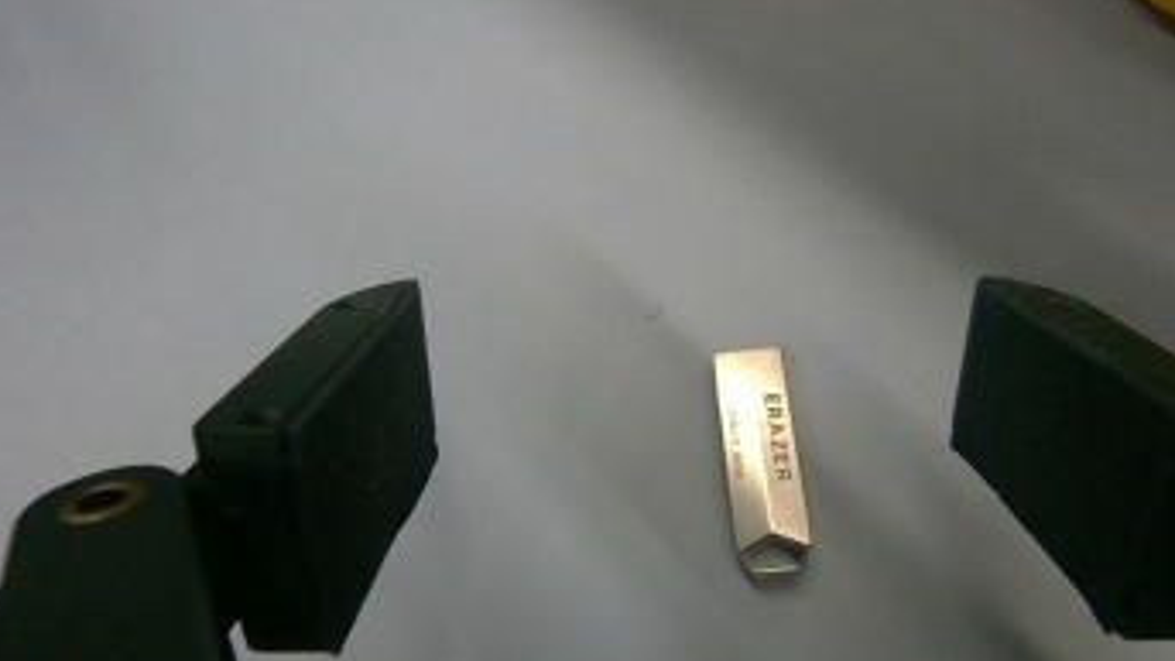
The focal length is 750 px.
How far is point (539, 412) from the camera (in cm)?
13.4
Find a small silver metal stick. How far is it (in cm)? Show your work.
Pixel: (762, 460)
Edges: (742, 349), (779, 572)
Apparent size = √((779 - 742)² + (572 - 349)²) = 226 px
Actual size ≈ 3.8 cm
Distance = focal length × actual size / apparent size = 750 × 3.8 / 226 = 12.6 cm
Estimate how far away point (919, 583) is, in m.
0.113
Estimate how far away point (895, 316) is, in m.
0.132
